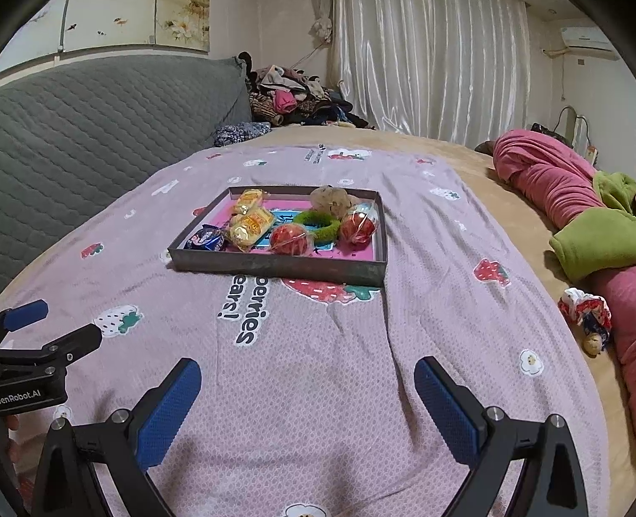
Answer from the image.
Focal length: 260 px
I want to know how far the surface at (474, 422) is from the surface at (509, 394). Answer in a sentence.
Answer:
In the real scene, the surface at (474, 422) and the surface at (509, 394) are separated by 0.179 m, point to point.
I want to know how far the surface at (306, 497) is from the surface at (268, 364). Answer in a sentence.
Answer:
In the real scene, the surface at (306, 497) and the surface at (268, 364) are separated by 0.120 m, point to point.
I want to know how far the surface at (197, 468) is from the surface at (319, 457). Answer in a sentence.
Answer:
In the real scene, the surface at (197, 468) and the surface at (319, 457) are separated by 0.091 m, point to point.
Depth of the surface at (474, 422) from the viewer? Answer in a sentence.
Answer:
Measured from the camera, the surface at (474, 422) is 0.057 m away.
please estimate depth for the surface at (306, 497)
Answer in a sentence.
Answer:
The estimated depth of the surface at (306, 497) from the camera is 0.115 m.
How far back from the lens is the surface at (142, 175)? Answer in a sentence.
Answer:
The distance from the camera to the surface at (142, 175) is 0.763 m.
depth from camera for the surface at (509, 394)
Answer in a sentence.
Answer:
The surface at (509, 394) lies at roughly 0.162 m from the camera.
